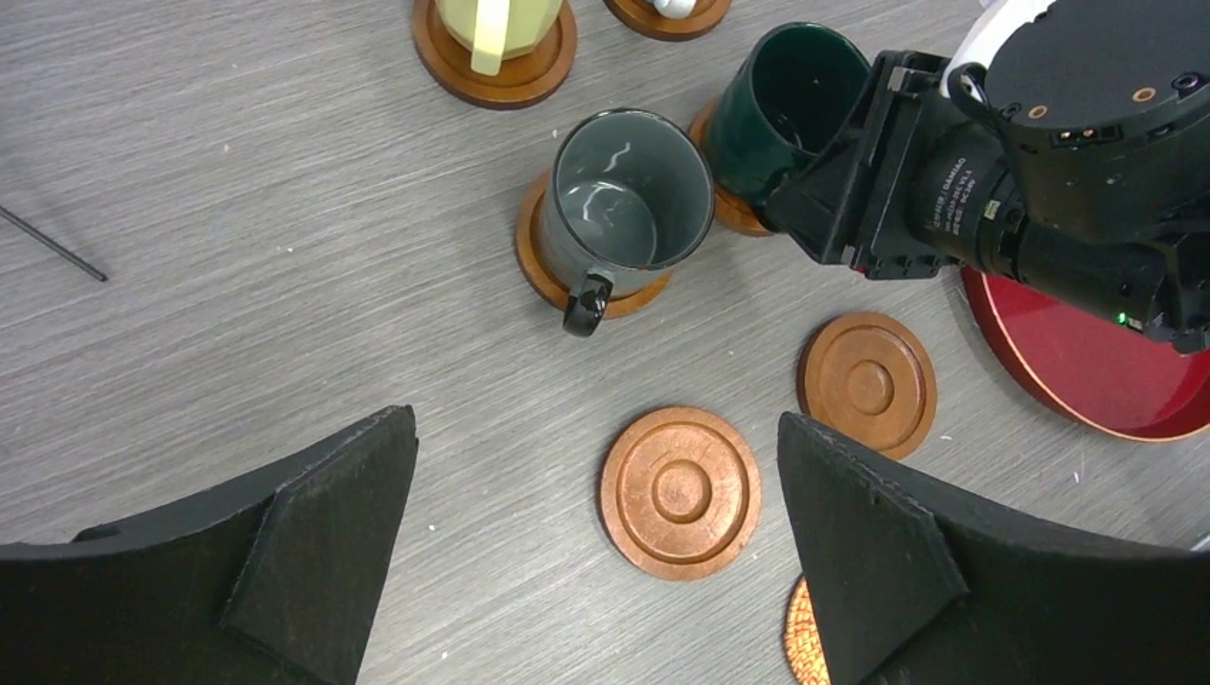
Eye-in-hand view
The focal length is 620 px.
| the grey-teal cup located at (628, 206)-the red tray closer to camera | the grey-teal cup |
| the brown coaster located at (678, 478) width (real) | 10.8 cm |
